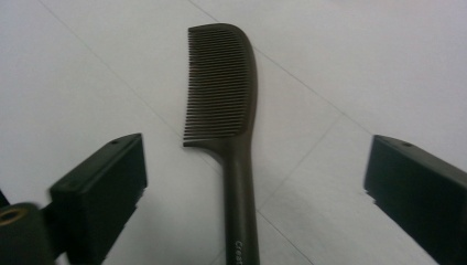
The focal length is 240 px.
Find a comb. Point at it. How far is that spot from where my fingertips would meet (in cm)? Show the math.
Where the fingertips would meet: pixel (252, 146), depth ≈ 11.2 cm
Comb: pixel (226, 94), depth ≈ 17.6 cm
Forward = object depth − fingertip depth = 17.6 − 11.2 = 6.4 cm
Right of the fingertips ≈ -1.4 cm
Down from the fingertips ≈ -3.4 cm
Distance = √(forward² + right² + down²) = √(6.4² + (-1.4)² + (-3.4)²) = 7.4 cm
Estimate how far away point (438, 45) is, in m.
0.19
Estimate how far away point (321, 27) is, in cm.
19.9
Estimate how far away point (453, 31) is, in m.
0.19
